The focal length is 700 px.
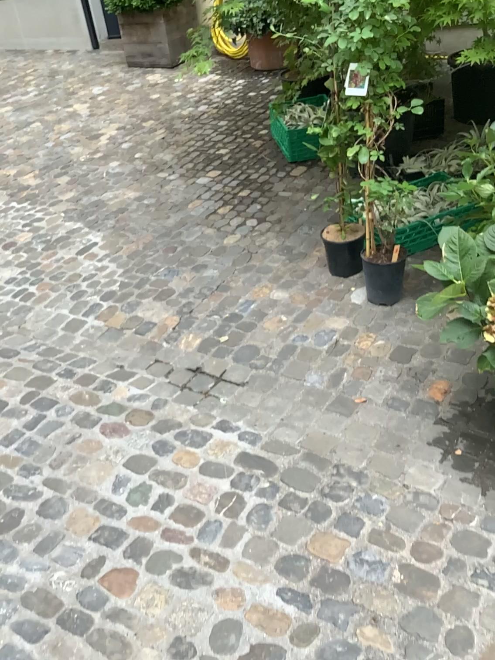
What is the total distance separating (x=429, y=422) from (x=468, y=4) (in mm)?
1443

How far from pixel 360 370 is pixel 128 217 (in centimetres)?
199

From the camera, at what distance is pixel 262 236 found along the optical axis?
12.0 ft

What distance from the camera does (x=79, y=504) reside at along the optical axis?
2168 millimetres

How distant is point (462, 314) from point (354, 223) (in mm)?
1059

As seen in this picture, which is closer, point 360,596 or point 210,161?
point 360,596

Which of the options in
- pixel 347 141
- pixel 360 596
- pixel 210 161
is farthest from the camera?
pixel 210 161

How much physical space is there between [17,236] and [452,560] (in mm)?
3086

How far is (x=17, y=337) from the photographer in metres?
3.08

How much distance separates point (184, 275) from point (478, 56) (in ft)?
5.24

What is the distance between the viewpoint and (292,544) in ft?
6.43

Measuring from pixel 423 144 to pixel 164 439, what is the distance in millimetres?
2821

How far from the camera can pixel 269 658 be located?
168 cm

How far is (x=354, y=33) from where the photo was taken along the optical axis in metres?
2.41

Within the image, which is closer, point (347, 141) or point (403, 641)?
point (403, 641)

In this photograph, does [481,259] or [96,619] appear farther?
[481,259]

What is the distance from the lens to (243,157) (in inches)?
183

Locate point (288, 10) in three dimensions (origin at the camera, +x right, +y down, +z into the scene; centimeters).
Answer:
(21, -158, 343)

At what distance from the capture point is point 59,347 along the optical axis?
2978mm

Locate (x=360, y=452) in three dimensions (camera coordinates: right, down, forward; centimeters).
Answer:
(36, 39, 227)

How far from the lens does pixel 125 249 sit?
12.2 ft

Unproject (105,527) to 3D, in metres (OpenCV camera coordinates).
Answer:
(-0.42, 0.58, 2.08)

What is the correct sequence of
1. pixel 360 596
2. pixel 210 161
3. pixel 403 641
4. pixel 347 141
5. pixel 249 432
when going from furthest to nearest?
pixel 210 161 > pixel 347 141 > pixel 249 432 > pixel 360 596 > pixel 403 641
